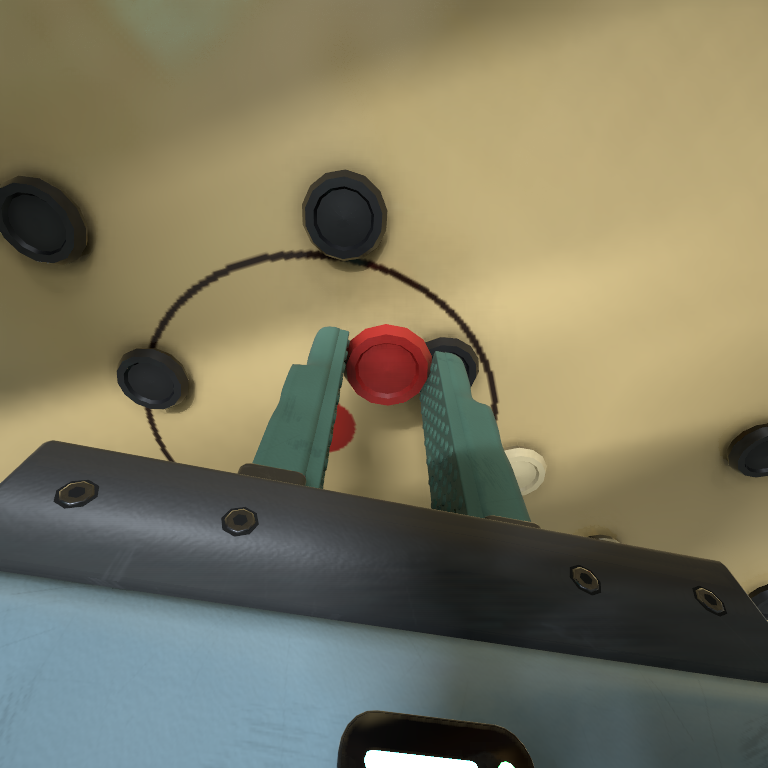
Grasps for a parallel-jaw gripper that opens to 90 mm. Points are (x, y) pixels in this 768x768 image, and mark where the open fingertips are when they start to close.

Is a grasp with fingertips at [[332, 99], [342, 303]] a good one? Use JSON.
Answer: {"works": true}

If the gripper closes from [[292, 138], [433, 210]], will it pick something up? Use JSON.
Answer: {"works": false, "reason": "slips"}

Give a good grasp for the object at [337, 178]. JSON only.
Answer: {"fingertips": [[278, 173], [409, 250]]}

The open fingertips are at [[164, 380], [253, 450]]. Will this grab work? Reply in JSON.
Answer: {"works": false, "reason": "finger_hits_object"}

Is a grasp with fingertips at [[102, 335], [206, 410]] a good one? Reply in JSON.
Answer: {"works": true}

